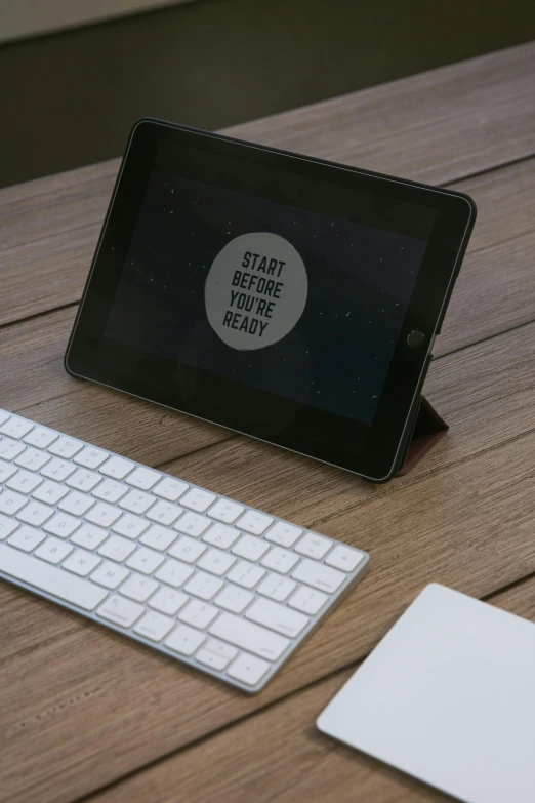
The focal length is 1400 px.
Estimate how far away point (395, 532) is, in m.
0.865
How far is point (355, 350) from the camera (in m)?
0.905
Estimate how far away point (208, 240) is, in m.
0.955
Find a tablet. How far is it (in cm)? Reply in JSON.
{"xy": [272, 291], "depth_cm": 93.3}
